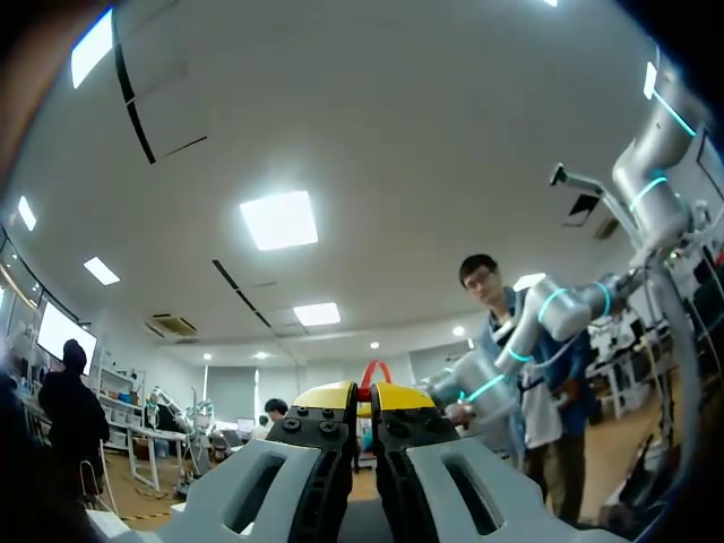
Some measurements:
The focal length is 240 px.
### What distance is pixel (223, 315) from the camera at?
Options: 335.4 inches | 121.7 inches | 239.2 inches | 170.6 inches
121.7 inches

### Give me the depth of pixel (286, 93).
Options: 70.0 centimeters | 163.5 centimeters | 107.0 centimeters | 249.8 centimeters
107.0 centimeters

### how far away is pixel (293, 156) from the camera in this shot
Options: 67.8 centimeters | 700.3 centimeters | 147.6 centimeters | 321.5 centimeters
147.6 centimeters

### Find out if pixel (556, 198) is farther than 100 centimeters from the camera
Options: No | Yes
Yes

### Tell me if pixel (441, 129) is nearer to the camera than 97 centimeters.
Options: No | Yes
No

